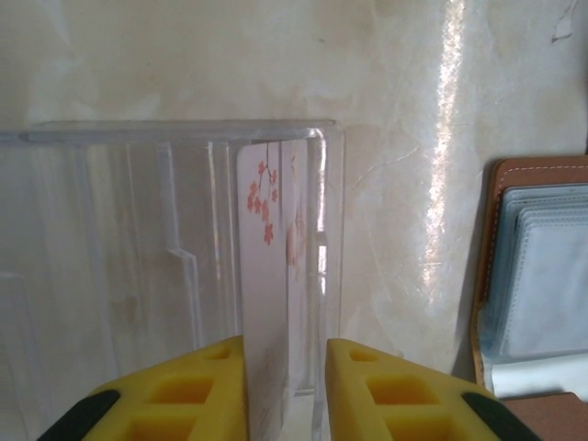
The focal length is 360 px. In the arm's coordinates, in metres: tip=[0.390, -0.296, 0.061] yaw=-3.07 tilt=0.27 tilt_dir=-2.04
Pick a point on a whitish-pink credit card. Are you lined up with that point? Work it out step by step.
Whitish-pink credit card: at (271, 276)
Where the gripper would land: (289, 351)
Gap right in the image ≈ -0.004 m
Gap up in the image ≈ 0.023 m
Image right, in the arm's axes = (cos(yaw), sin(yaw)) = (cos(-3.07), sin(-3.07)) = (-0.997, -0.072)
Image up, in the arm's axes = (-sin(yaw), cos(yaw)) = (0.072, -0.997)
Move = gap right · image right + gap up · image up = -0.004 · (-0.997, -0.072) + 0.023 · (0.072, -0.997) = (0.006, -0.023) m
Target = tip + move = (0.390, -0.296) + (0.006, -0.023) = (0.396, -0.319) m
Length of the move = √(0.006² + (-0.023)²) = 0.024 m
Lined up (within 0.02 m)? 0.024 ≥ 0.02, so no
